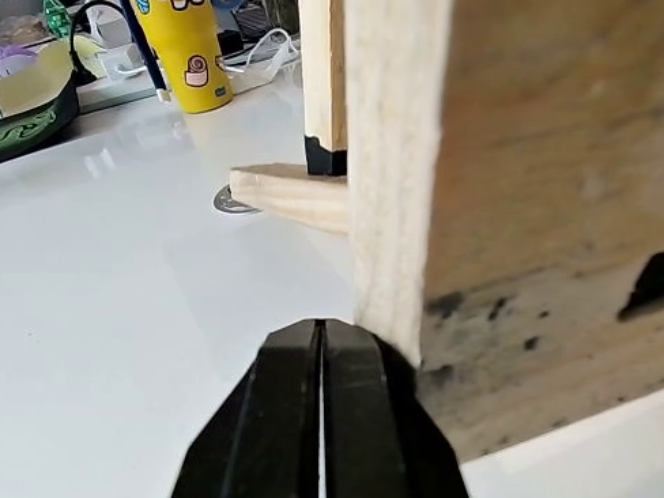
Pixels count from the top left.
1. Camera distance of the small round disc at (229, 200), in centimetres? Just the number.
30.9
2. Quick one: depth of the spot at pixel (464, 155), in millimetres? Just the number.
67
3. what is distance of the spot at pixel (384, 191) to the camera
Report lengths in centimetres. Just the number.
7.7
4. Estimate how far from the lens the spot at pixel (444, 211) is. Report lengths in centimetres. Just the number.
6.9
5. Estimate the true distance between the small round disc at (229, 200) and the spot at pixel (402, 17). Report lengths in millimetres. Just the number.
259
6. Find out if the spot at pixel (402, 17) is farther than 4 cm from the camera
Yes
